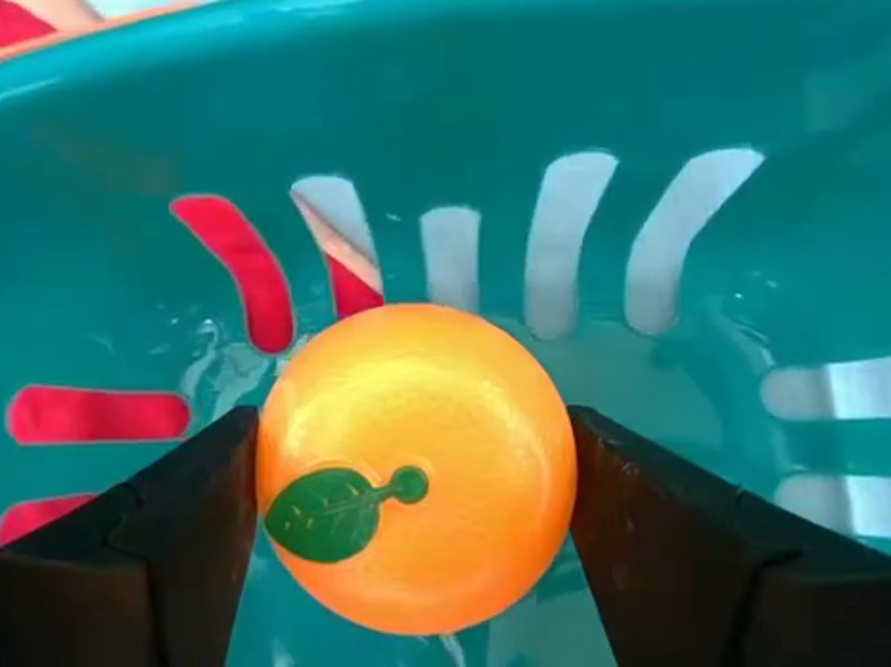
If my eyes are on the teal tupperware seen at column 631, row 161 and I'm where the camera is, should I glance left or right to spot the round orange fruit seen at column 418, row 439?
left

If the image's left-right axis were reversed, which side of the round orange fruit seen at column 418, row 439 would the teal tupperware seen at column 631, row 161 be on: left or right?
left

